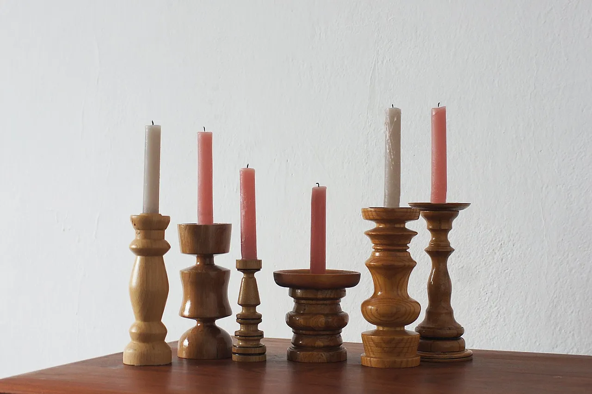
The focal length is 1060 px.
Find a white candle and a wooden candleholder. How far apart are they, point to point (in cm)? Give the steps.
White candle: at (392, 158), depth ≈ 142.6 cm
Wooden candleholder: at (390, 290), depth ≈ 141.5 cm
Difference across the image ≈ 17.7 cm
Depth difference = 142.6 − 141.5 = 1.1 cm
Straight-line distance = √(difference across the image² + depth difference²) = √(17.7² + 1.1²) = 17.7 cm
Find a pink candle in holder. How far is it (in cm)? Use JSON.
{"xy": [438, 155], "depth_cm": 148.4}
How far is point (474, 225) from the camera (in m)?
1.839
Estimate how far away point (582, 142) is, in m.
1.753
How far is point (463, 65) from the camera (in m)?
1.855
